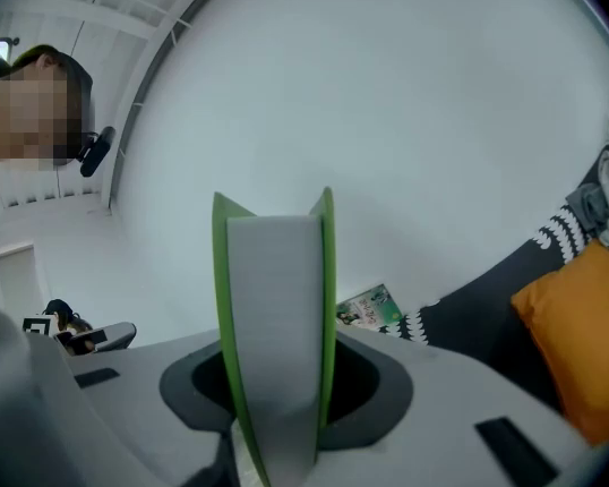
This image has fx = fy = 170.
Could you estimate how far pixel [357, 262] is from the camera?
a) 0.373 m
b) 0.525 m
b
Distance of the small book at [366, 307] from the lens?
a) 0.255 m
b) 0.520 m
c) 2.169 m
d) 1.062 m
b
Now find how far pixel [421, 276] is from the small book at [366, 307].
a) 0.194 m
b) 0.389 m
a
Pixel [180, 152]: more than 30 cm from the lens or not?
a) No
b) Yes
b
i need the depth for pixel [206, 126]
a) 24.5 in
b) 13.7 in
a
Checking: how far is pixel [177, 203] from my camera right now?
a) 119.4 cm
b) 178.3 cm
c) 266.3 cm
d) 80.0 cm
d
